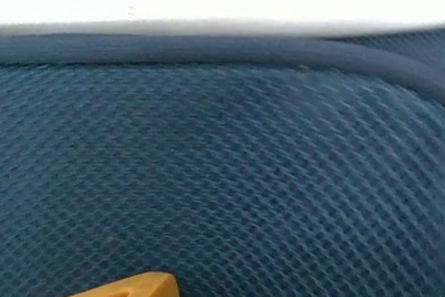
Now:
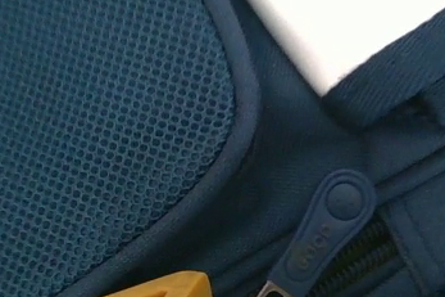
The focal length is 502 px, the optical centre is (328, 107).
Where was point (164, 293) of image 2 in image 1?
on the gripper
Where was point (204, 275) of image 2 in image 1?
on the gripper
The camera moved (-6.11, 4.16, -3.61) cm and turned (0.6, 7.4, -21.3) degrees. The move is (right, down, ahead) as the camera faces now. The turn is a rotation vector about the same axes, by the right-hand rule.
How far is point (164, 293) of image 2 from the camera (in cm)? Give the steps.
Same point in image 1: it moves with the camera, so can't triangulate
Depth ~ 8.1 cm
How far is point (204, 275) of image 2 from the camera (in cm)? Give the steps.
Same point in image 1: it moves with the camera, so can't triangulate
Depth ~ 8.9 cm
